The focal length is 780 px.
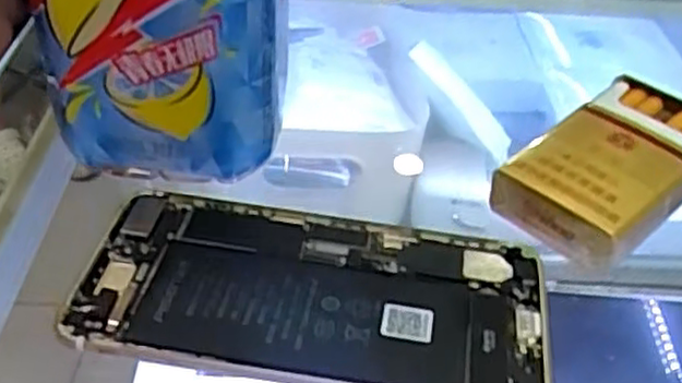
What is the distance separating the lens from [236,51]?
0.28m

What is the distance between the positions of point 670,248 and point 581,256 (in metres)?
0.08

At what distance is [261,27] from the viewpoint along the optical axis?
279 mm

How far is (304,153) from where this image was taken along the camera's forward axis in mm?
630

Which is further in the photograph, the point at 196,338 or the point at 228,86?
the point at 228,86

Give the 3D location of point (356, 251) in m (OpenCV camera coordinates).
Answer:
(0.006, 0.022, 0.284)

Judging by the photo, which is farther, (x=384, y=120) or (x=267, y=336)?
(x=384, y=120)

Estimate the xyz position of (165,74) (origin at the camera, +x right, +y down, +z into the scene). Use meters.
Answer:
(-0.062, -0.041, 0.279)

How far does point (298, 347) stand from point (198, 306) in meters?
0.04

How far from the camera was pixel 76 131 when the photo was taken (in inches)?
11.82

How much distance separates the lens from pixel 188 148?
0.986 ft

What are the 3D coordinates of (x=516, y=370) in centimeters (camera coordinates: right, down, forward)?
(5.6, 5.7, 24.7)

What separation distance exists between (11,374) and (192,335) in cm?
117.9

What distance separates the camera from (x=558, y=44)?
45.76 inches

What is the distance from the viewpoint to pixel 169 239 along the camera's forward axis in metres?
0.29

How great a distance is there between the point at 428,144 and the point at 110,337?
47.6cm

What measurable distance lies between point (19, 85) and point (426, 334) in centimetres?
163.7

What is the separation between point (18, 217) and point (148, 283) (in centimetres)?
6.3

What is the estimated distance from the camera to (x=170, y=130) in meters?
0.29

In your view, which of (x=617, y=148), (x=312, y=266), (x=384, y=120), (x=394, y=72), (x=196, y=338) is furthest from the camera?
(x=394, y=72)

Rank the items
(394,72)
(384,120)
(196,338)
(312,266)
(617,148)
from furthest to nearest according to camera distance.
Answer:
1. (394,72)
2. (384,120)
3. (617,148)
4. (312,266)
5. (196,338)

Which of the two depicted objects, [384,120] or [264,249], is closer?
[264,249]

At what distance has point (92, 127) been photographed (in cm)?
29.7
